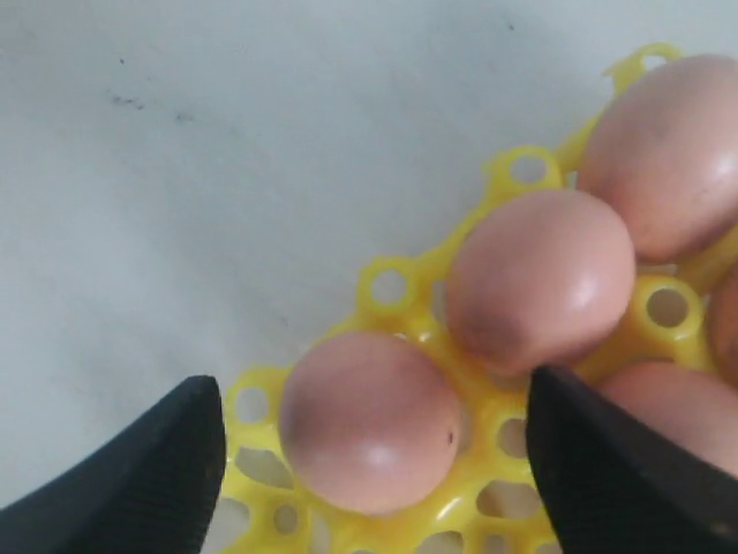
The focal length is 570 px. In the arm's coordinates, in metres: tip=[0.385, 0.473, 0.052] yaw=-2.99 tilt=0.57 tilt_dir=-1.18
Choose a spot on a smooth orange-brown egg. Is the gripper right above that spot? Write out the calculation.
Smooth orange-brown egg: at (370, 420)
Where the gripper would land: (375, 413)
Error right in the picture ≈ -0.001 m
Error up in the picture ≈ -0.001 m
Picture right, in the arm's axes = (cos(yaw), sin(yaw)) = (cos(-2.99), sin(-2.99)) = (-0.989, -0.151)
Picture up, in the arm's axes = (-sin(yaw), cos(yaw)) = (0.151, -0.989)
Move = error right × picture right + error up × picture up = -0.001 × (-0.989, -0.151) + (-0.001) × (0.151, -0.989) = (0.001, 0.001) m
Target = tip + move = (0.385, 0.473) + (0.001, 0.001) = (0.386, 0.474) m
Length of the move = √(0.001² + 0.001²) = 0.001 m
Lined up (within 0.02 m)? 0.001 < 0.02, so yes
